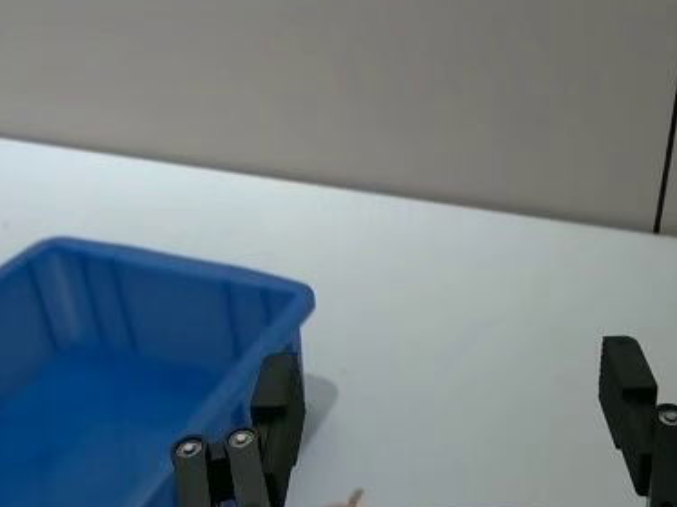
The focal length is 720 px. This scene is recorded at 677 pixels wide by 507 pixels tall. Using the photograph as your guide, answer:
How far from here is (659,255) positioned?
1.627ft

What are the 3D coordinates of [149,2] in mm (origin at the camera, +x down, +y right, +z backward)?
(-212, -158, -608)

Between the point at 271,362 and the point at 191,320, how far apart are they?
263 mm

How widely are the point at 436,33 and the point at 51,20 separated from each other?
14.20 inches

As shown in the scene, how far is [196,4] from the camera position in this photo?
59.1cm

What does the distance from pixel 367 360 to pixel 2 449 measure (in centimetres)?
19.4

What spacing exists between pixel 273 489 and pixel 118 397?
300mm

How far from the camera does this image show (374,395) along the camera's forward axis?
1.356ft

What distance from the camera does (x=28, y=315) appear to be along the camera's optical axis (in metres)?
0.43

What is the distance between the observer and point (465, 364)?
1.396ft

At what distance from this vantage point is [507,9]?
0.49m

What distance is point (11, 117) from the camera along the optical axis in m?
0.74

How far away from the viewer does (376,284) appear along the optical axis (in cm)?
50.0

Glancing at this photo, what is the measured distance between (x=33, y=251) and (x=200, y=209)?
189 millimetres

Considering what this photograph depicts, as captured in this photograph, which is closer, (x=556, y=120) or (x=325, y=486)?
(x=325, y=486)

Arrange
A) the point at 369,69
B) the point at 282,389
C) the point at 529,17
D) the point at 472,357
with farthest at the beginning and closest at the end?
1. the point at 369,69
2. the point at 529,17
3. the point at 472,357
4. the point at 282,389

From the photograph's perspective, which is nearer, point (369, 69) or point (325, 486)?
point (325, 486)

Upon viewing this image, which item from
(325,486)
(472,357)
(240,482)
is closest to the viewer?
(240,482)

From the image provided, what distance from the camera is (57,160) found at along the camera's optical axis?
70.1 cm

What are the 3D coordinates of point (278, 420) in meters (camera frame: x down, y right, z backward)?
(0.035, -0.012, -0.157)

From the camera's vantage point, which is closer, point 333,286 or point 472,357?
point 472,357

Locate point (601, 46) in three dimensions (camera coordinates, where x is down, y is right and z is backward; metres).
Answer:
(-0.146, 0.185, -0.476)

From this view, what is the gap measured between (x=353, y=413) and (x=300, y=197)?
254 mm
